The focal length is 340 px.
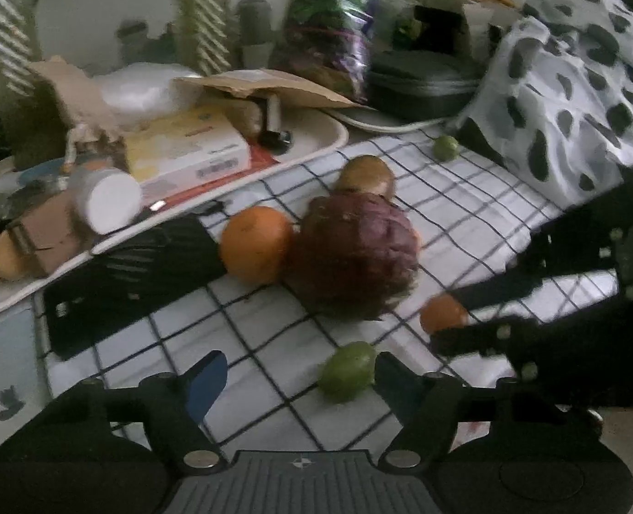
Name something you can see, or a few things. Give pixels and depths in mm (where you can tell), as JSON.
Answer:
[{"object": "phone", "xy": [4, 368]}, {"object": "spotted cloth", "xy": [578, 80]}, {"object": "green fruit", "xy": [346, 377], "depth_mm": 170}]

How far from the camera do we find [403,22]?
0.47 meters

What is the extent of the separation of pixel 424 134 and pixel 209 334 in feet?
1.15

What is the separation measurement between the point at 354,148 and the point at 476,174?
5.60 inches

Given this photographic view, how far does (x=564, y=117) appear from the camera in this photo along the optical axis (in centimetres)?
33.3

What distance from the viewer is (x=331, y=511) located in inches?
1.74

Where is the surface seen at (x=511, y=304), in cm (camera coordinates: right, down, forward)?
(15.1, 3.4, 23.2)

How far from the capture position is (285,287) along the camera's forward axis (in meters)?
0.23

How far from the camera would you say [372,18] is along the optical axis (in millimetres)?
364

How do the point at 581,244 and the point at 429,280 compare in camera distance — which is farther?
the point at 429,280

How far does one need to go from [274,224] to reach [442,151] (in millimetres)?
246

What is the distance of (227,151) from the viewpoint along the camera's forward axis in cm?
29.4

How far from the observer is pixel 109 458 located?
50 millimetres

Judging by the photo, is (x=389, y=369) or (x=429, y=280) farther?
(x=429, y=280)

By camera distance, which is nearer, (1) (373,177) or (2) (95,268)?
(2) (95,268)

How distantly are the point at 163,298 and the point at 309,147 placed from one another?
0.22 meters

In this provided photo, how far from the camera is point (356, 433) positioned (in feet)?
0.55

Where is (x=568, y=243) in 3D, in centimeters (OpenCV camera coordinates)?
(13.7, -1.0, 14.9)
